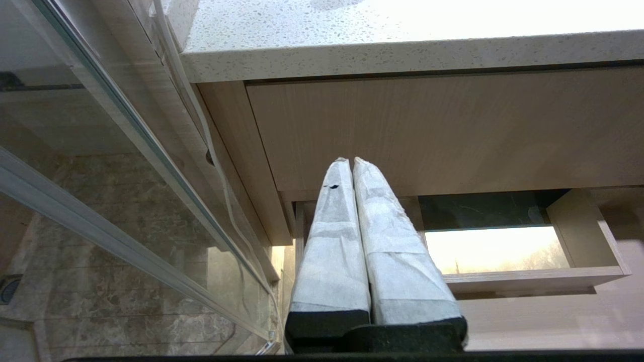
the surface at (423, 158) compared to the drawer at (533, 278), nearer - the surface at (423, 158)
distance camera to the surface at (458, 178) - 620 millimetres
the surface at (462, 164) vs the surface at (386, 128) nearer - the surface at (386, 128)
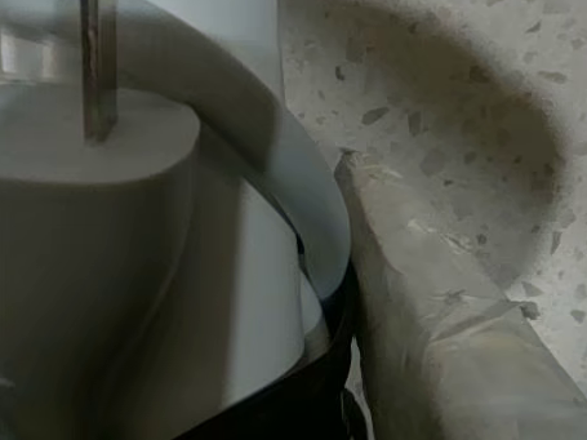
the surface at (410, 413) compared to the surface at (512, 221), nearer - the surface at (410, 413)
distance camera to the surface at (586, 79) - 159 millimetres
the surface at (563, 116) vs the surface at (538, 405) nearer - the surface at (538, 405)
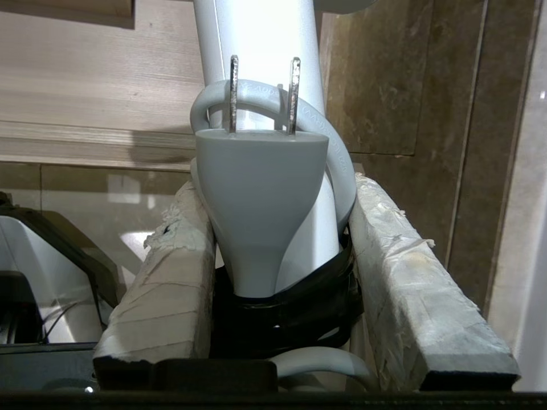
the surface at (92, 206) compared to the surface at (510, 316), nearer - the surface at (510, 316)
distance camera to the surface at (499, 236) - 371 millimetres
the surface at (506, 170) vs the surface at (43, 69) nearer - the surface at (506, 170)
